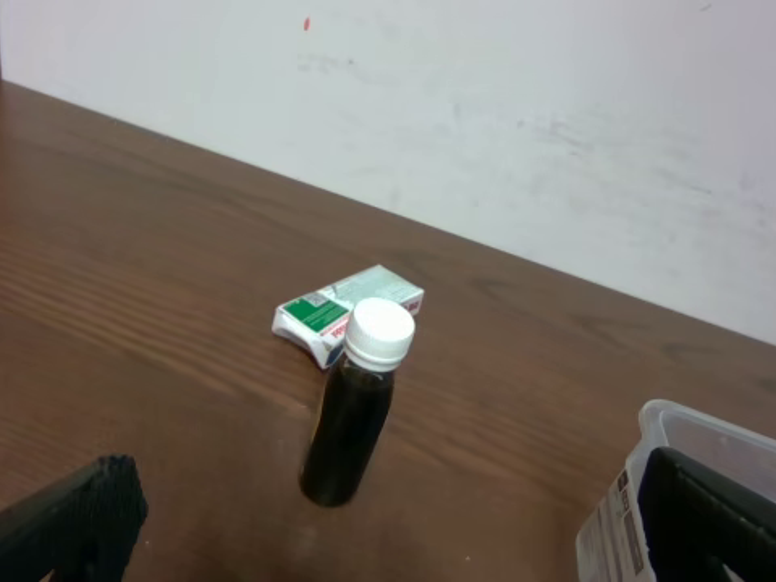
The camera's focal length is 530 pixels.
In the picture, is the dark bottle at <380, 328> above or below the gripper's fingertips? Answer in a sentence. The dark bottle at <380, 328> appears above the gripper's fingertips in the picture.
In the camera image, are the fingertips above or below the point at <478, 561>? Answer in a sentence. In the camera image, the fingertips are above the point at <478, 561>.
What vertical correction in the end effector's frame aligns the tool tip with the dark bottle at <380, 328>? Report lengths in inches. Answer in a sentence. Go 1.7 inches down.
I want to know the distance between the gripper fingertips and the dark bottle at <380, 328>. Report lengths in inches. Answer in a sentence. I estimate 5.4 inches.
